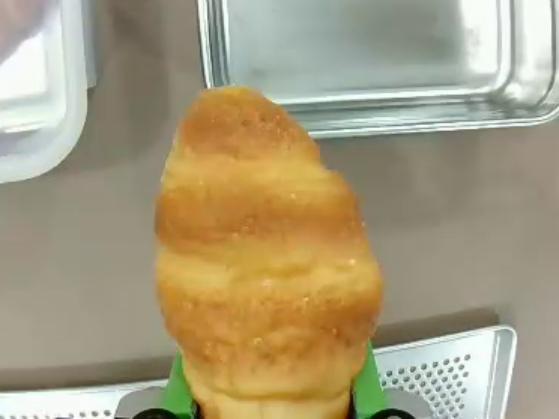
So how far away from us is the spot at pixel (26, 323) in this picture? approx. 11.3 inches
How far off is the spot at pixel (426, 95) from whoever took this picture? approx. 11.2 inches
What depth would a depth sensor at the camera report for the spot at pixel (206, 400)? approx. 4.3 inches
